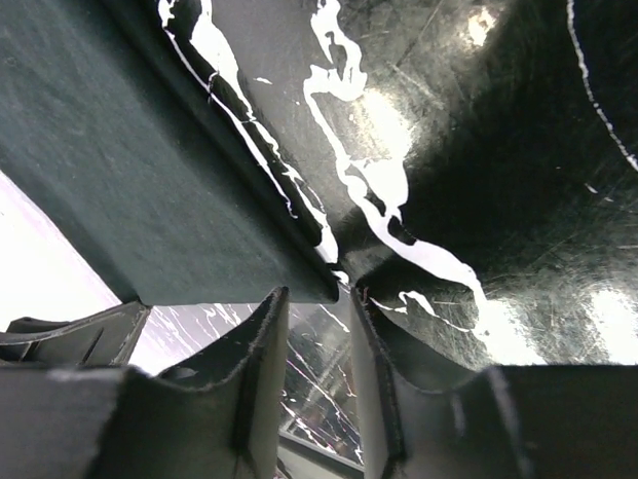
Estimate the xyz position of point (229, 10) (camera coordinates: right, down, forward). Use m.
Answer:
(-0.023, -0.059, 0.104)

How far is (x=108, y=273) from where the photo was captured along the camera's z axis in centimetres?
33.7

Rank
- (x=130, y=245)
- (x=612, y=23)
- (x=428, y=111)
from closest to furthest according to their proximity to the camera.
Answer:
(x=612, y=23) < (x=428, y=111) < (x=130, y=245)

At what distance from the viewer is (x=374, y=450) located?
3.04 inches

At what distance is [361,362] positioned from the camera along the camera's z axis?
9.6 cm

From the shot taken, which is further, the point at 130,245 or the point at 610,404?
the point at 130,245

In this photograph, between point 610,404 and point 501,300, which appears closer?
point 610,404

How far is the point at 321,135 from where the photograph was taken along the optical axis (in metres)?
0.111

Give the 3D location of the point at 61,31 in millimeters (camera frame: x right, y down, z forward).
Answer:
(-89, -72, 139)

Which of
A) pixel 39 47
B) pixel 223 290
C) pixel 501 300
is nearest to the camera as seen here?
pixel 501 300

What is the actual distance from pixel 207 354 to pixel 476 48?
0.082 m

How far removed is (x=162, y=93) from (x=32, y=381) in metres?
0.122

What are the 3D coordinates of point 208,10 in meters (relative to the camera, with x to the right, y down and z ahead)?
(-0.030, -0.061, 0.108)

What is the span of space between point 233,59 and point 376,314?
0.083 m

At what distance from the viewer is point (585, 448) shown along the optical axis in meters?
0.030

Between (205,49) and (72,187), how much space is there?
0.178m

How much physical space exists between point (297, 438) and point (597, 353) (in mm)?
305

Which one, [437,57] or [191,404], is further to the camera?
[437,57]

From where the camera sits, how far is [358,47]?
0.290 ft

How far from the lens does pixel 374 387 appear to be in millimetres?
74

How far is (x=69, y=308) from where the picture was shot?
69.6cm

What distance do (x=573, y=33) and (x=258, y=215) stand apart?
0.108m

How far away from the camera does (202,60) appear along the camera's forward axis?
12.2cm
